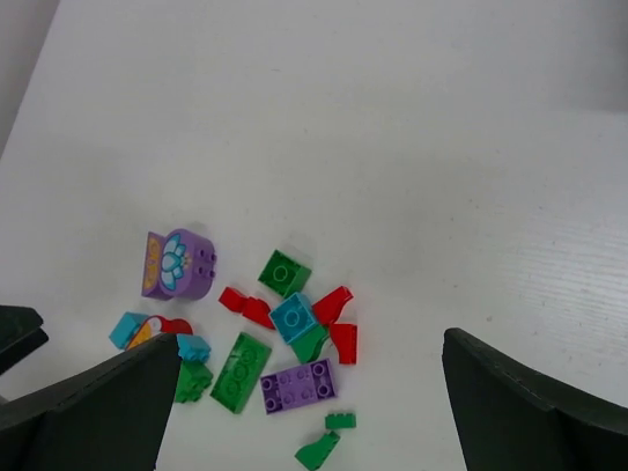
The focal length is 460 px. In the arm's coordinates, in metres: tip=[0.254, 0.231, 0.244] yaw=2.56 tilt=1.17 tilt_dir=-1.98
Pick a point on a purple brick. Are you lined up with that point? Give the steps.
Purple brick: pixel (298, 387)
Where the gripper would land if it went straight down: (434, 376)
Error right in the picture: about -0.104 m
Error up in the picture: about -0.006 m
Picture right, in the arm's axes = (cos(yaw), sin(yaw)) = (cos(2.56), sin(2.56)) = (-0.836, 0.549)
Picture up, in the arm's axes = (-sin(yaw), cos(yaw)) = (-0.549, -0.836)
Move = error right * picture right + error up * picture up = -0.104 * (-0.836, 0.549) + (-0.006) * (-0.549, -0.836) = (0.090, -0.052) m
New position = tip + move = (0.254, 0.231) + (0.090, -0.052) = (0.344, 0.179) m
Length of the move = sqrt(0.090^2 + (-0.052)^2) = 0.104 m
Lined up (within 0.02 m)? 0.104 >= 0.02, so no
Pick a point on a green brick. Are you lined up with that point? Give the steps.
Green brick: pixel (245, 363)
Where the gripper would land if it went straight down: (434, 376)
Error right in the picture: about -0.158 m
Error up in the picture: about 0.016 m
Picture right, in the arm's axes = (cos(yaw), sin(yaw)) = (cos(2.56), sin(2.56)) = (-0.836, 0.549)
Picture up, in the arm's axes = (-sin(yaw), cos(yaw)) = (-0.549, -0.836)
Move = error right * picture right + error up * picture up = -0.158 * (-0.836, 0.549) + 0.016 * (-0.549, -0.836) = (0.123, -0.100) m
New position = tip + move = (0.254, 0.231) + (0.123, -0.100) = (0.377, 0.131) m
Length of the move = sqrt(0.123^2 + (-0.100)^2) = 0.159 m
Lined up (within 0.02 m)? 0.159 >= 0.02, so no
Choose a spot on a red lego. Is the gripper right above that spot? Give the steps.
Red lego: pixel (327, 309)
Where the gripper would land if it went straight down: (434, 376)
Error right in the picture: about -0.078 m
Error up in the picture: about 0.055 m
Picture right, in the arm's axes = (cos(yaw), sin(yaw)) = (cos(2.56), sin(2.56)) = (-0.836, 0.549)
Picture up, in the arm's axes = (-sin(yaw), cos(yaw)) = (-0.549, -0.836)
Move = error right * picture right + error up * picture up = -0.078 * (-0.836, 0.549) + 0.055 * (-0.549, -0.836) = (0.035, -0.089) m
New position = tip + move = (0.254, 0.231) + (0.035, -0.089) = (0.289, 0.142) m
Length of the move = sqrt(0.035^2 + (-0.089)^2) = 0.096 m
Lined up (within 0.02 m)? 0.096 >= 0.02, so no
